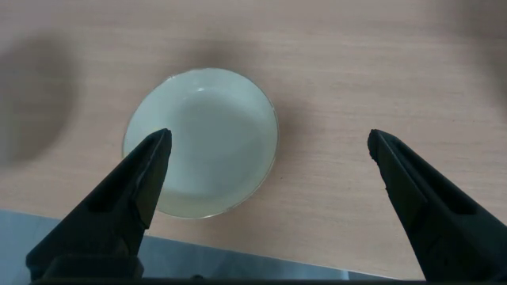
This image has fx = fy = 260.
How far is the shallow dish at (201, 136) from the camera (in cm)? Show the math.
Real size ≈ 14.0 cm
Opposite edges: (164, 81), (244, 200)
Size in the image = √((244 - 164)² + (200 - 81)²) = 143 px
Depth = focal length × real size / size in the image = 260 × 14.0 / 143 = 25.5 cm
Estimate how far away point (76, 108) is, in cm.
28.8
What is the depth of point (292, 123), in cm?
25.4
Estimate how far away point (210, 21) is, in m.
0.325
